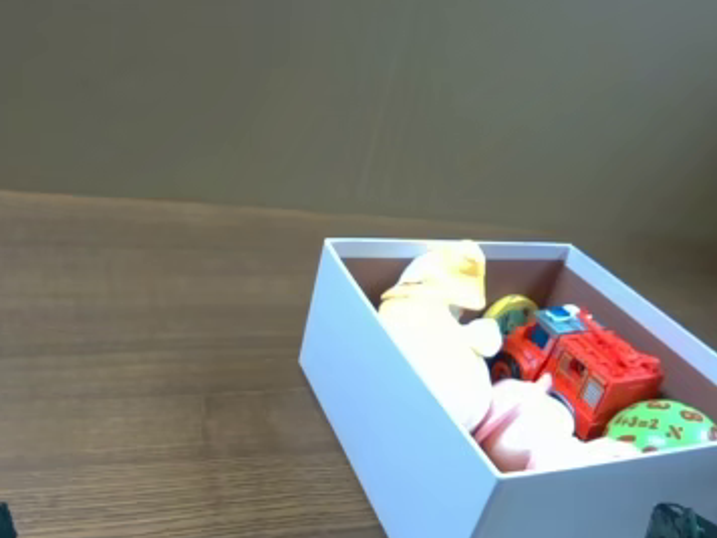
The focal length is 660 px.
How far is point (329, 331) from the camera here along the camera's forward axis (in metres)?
0.378

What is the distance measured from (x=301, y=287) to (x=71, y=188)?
9.30 inches

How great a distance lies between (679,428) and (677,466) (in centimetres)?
5.9

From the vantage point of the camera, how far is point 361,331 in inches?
13.25

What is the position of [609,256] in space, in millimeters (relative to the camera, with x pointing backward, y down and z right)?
(-727, -12, 273)

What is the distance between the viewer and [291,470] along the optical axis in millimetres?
341

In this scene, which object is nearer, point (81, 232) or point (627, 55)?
point (81, 232)

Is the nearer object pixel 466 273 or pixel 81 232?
pixel 466 273

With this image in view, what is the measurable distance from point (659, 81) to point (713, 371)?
45.5 cm

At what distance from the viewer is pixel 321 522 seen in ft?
1.034

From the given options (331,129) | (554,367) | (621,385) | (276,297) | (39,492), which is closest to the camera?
(39,492)

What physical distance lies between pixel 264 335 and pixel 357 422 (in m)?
0.127

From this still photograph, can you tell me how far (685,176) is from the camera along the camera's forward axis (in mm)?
797

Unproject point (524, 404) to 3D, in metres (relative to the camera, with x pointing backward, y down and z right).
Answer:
(-0.354, 0.073, 0.090)

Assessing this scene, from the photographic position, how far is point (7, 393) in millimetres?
345

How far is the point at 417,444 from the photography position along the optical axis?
0.285 m

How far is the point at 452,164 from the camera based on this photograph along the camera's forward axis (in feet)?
2.263

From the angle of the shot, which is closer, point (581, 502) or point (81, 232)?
point (581, 502)

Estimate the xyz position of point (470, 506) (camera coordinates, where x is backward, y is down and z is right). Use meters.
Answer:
(-0.250, 0.092, 0.043)

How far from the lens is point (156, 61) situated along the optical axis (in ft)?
1.805

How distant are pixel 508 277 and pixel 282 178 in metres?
0.272

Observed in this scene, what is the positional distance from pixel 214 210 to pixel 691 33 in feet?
1.710

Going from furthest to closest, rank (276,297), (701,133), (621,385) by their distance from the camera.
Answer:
1. (701,133)
2. (276,297)
3. (621,385)
